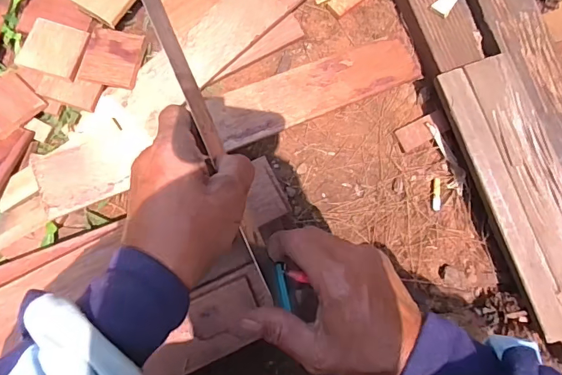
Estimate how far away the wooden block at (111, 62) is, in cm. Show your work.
Edge pixels: (85, 49), (142, 64)
Real size ~ 6.7 cm
Apparent size = sqrt((142 - 85)**2 + (64 - 49)**2) = 59 px
Focal length ~ 440 px
Distance from the camera = focal length * real size / apparent size = 440 * 6.7 / 59 = 50.0 cm
